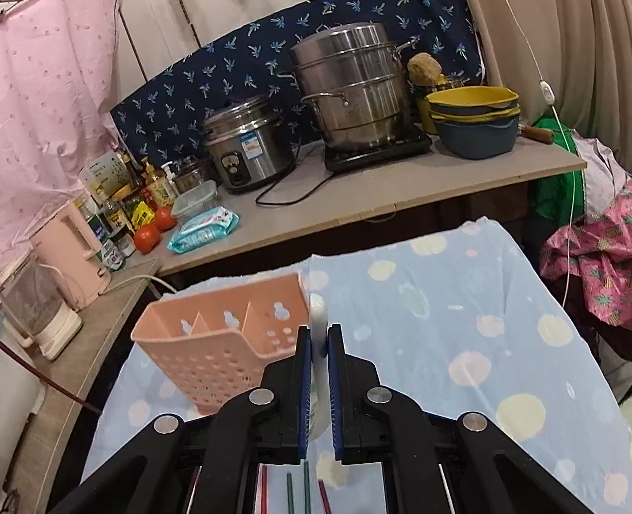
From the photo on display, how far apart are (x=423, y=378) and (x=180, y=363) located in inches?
10.05

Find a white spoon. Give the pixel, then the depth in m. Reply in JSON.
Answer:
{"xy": [317, 324], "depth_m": 0.115}

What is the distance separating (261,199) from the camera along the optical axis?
2.712 ft

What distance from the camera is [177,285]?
724 millimetres

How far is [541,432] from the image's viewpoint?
0.20 metres

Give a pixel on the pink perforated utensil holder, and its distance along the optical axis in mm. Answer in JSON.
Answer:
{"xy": [219, 338], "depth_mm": 248}

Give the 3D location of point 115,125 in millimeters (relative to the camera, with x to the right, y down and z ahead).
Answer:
(-871, -570, 1043)

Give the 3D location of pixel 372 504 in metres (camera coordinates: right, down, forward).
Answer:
(0.050, 0.223, 0.208)

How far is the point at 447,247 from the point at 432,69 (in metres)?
0.58

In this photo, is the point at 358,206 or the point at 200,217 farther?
the point at 200,217

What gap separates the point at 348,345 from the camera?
376mm

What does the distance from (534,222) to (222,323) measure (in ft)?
2.77

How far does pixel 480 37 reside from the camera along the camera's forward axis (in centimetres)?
71.5

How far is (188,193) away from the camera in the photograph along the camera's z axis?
3.001 ft

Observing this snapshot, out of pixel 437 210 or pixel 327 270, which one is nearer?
pixel 327 270

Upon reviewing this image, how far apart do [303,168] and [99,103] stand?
0.91 meters

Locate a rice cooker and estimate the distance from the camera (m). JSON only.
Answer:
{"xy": [249, 145], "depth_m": 0.823}

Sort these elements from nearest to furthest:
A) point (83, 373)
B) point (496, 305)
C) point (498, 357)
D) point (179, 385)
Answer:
1. point (498, 357)
2. point (179, 385)
3. point (496, 305)
4. point (83, 373)

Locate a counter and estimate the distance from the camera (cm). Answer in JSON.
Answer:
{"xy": [368, 194], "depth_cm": 64.3}

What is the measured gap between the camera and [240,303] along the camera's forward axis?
1.013 feet

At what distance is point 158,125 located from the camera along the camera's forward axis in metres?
1.06
